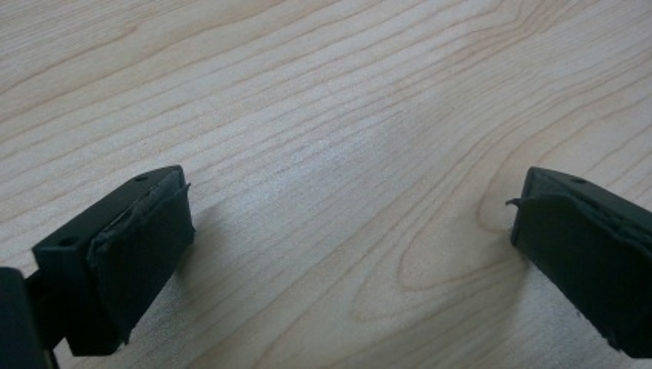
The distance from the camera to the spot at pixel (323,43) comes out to 13.6 cm.
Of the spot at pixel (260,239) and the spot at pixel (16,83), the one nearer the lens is the spot at pixel (260,239).
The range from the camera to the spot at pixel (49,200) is 11.1 cm.
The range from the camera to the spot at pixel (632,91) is 12.7 cm.
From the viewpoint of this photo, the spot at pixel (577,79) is 12.8 cm away.
